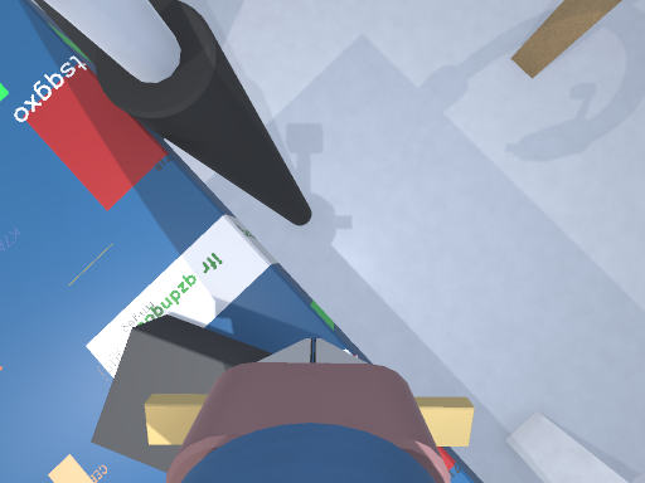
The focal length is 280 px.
Prompt: Report the depth value at the box at (x=163, y=369). Roughly is fine. Tell me briefly.
Response: It's roughly 0.17 m from the lens.

Prompt: Determine whether the surface at (x=204, y=344) or the surface at (x=426, y=81) is closer to the camera. Tell me briefly.
Response: The surface at (x=204, y=344) is in front.

Prompt: The surface at (x=556, y=167) is how far from the camera? Roughly is fine. Tell me briefly.
Response: About 1.01 m from the camera.

